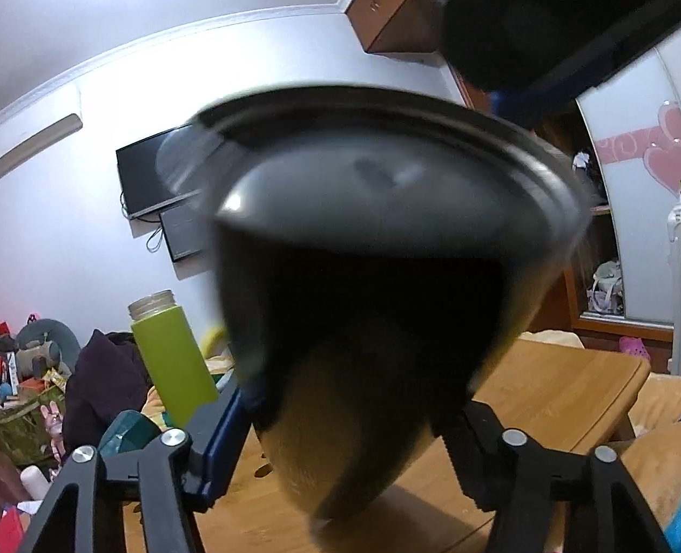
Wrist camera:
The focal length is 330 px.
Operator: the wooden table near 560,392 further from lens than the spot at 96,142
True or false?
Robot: False.
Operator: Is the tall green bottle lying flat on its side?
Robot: No, the green bottle is standing up, though it looks tilted in the picture.
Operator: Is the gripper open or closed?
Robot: The gripper is open, with its two fingers spread well apart.
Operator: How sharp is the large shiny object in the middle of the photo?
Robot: Blurry, with motion blur
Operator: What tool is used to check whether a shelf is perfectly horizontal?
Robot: A spirit level
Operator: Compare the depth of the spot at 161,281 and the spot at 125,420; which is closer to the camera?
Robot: spot at 125,420
